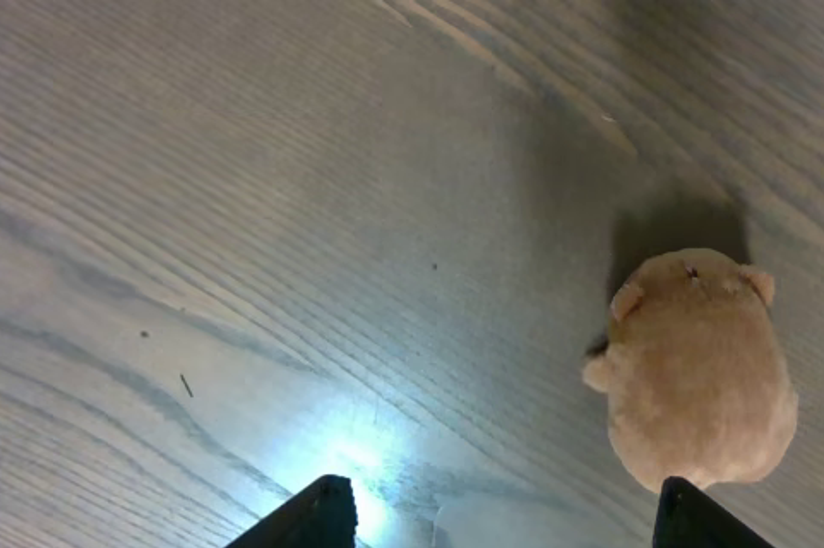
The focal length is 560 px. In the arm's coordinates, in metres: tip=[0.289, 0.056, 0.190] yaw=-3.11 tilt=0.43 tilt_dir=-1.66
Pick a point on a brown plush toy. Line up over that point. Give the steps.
Brown plush toy: at (687, 370)
Spot straight below the gripper: (472, 362)
Error right in the picture ~ 0.083 m
Error up in the picture ~ 0.006 m
Picture right, in the arm's axes = (cos(yaw), sin(yaw)) = (cos(-3.11), sin(-3.11)) = (-1.000, -0.032)
Picture up, in the arm's axes = (-sin(yaw), cos(yaw)) = (0.032, -1.000)
Move = error right * picture right + error up * picture up = 0.083 * (-1.000, -0.032) + 0.006 * (0.032, -1.000) = (-0.083, -0.009) m
New position = tip + move = (0.289, 0.056) + (-0.083, -0.009) = (0.206, 0.047) m
Length of the move = sqrt((-0.083)**2 + (-0.009)**2) = 0.083 m
Lined up already (within 0.02 m)? 0.083 >= 0.02, so no
